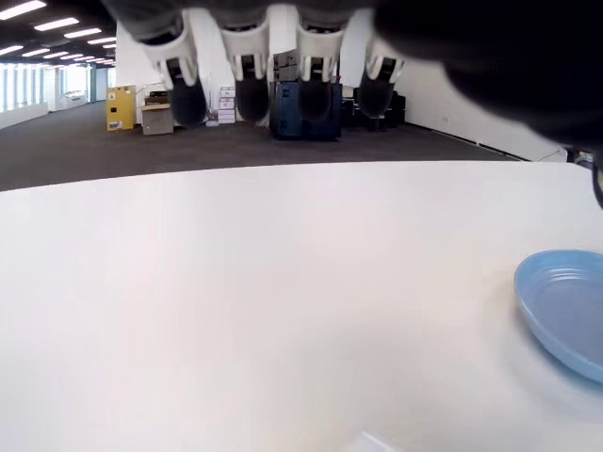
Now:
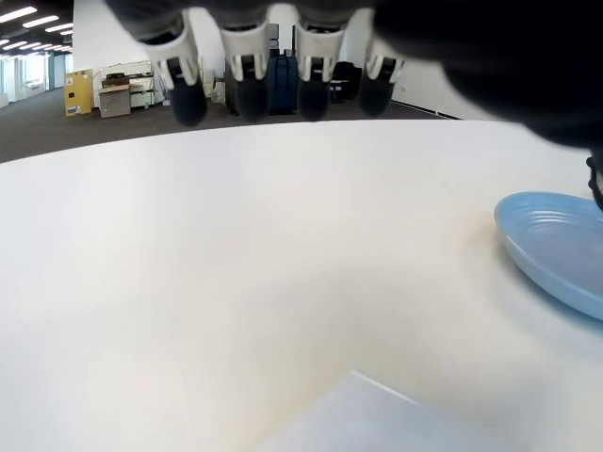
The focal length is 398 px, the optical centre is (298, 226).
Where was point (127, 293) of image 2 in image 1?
[169, 338]
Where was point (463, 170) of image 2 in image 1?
[494, 221]
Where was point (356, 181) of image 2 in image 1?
[390, 232]
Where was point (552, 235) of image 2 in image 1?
[569, 294]
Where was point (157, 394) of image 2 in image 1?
[194, 434]
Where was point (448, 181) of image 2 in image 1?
[478, 233]
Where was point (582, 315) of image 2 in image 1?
[584, 378]
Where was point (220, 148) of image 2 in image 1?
[261, 189]
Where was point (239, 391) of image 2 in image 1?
[266, 437]
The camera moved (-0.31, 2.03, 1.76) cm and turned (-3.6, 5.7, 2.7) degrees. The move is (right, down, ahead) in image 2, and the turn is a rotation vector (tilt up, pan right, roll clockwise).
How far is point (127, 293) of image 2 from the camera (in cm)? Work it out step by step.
In image 1: (169, 338)
Lens distortion: too large to triangulate
Estimated depth ≈ 18.7 cm
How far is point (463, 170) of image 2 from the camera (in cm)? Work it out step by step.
In image 1: (494, 221)
Lens distortion: too large to triangulate
Estimated depth ≈ 40.5 cm
